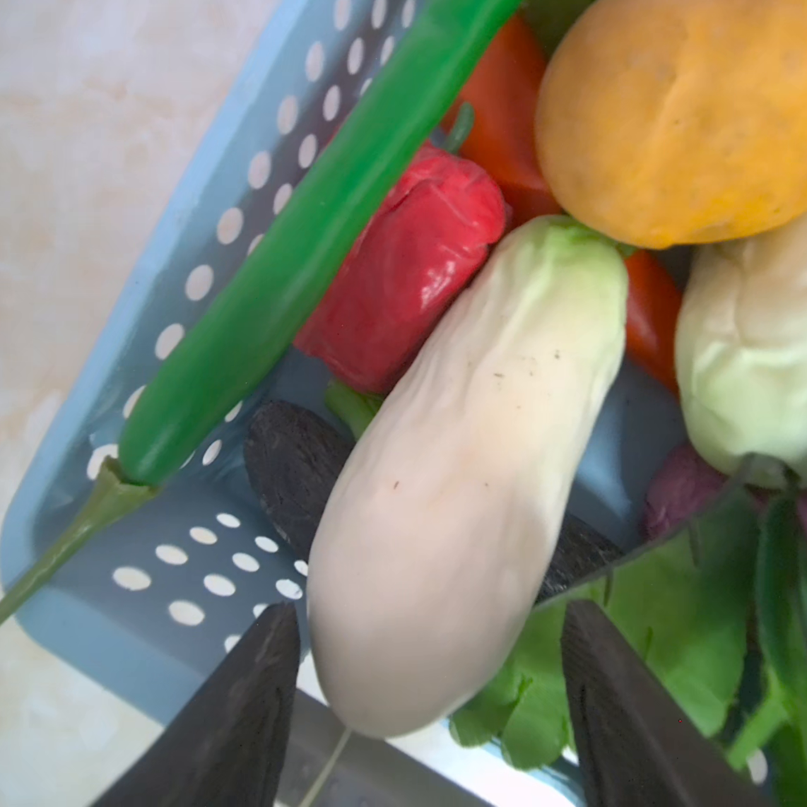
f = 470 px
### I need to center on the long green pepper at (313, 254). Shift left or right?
left

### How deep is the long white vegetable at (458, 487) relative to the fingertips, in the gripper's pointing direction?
1.4 centimetres

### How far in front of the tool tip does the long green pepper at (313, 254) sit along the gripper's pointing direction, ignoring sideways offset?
2.7 centimetres

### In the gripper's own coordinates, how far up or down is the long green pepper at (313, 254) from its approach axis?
6.5 centimetres up

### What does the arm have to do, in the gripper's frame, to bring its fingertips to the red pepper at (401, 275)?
0.4 centimetres to the left, then 5.3 centimetres up, then 5.3 centimetres forward

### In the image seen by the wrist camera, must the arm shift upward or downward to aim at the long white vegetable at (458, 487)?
up

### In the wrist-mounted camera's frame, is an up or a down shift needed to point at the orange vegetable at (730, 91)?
up

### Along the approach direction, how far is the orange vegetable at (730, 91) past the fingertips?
3.6 centimetres

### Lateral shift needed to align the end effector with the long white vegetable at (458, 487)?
0.8 centimetres to the right

